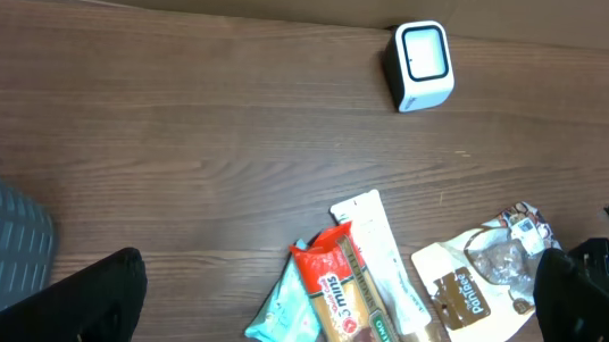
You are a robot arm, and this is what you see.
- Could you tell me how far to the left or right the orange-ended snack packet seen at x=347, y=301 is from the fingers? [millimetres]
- right: 15 mm
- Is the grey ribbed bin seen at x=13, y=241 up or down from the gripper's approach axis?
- down
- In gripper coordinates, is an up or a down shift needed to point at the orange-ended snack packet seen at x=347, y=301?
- down
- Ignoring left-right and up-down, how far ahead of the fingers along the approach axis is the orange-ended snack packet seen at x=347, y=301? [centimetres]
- 24.7 cm
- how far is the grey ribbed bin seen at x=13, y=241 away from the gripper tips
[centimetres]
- 41.3 cm
